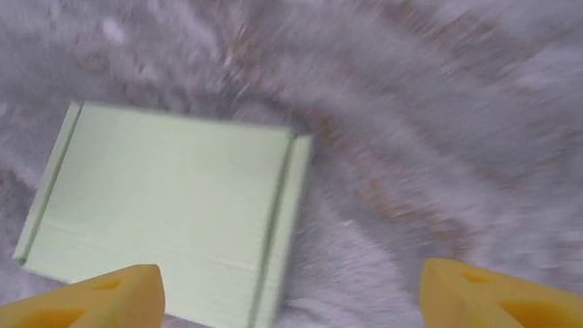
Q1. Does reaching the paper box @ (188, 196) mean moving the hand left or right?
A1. I'd say left.

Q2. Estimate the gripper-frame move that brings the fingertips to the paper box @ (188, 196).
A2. It's 5.4 centimeters to the left, 5.0 centimeters down and 10.8 centimeters forward.

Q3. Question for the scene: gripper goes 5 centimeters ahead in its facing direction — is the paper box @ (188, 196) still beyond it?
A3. yes

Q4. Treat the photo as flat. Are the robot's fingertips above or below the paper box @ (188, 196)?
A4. The robot's fingertips appear below the paper box @ (188, 196) in the photo.

